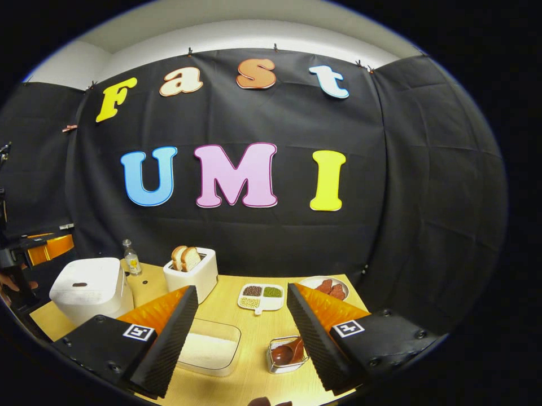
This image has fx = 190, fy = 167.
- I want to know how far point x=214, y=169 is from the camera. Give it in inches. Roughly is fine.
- roughly 29 inches
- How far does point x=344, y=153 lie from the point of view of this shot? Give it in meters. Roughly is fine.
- roughly 0.78 meters
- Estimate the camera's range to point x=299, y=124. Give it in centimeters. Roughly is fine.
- roughly 75 centimeters
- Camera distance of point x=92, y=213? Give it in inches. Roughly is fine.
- roughly 24 inches
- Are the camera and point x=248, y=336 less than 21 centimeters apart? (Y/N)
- N
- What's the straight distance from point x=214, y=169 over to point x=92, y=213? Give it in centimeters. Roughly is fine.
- roughly 77 centimeters
